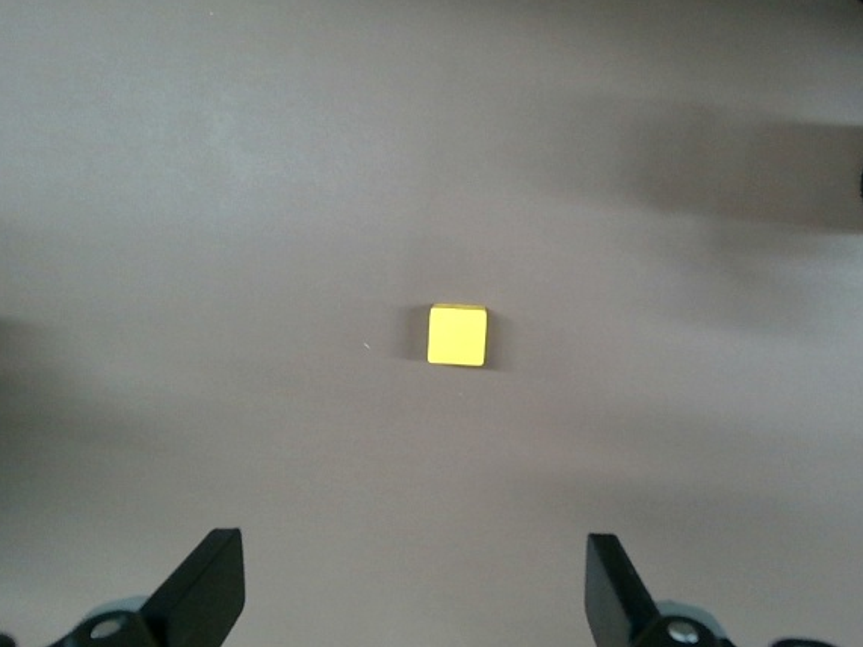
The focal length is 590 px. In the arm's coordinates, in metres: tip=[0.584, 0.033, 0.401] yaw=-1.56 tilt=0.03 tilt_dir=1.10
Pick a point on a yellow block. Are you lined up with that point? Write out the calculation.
Yellow block: pixel (457, 325)
Where the gripper would land: (455, 362)
Offset right in the image ≈ 0.002 m
Offset up in the image ≈ 0.032 m
Image right, in the arm's axes = (cos(yaw), sin(yaw)) = (cos(-1.56), sin(-1.56)) = (0.011, -1.000)
Image up, in the arm's axes = (-sin(yaw), cos(yaw)) = (1.000, 0.011)
Move = offset right × image right + offset up × image up = 0.002 × (0.011, -1.000) + 0.032 × (1.000, 0.011) = (0.032, -0.002) m
Goal = tip + move = (0.584, 0.033) + (0.032, -0.002) = (0.616, 0.031) m
Length of the move = √(0.032² + (-0.002)²) = 0.032 m
Lined up (within 0.02 m)? 0.032 ≥ 0.02, so no
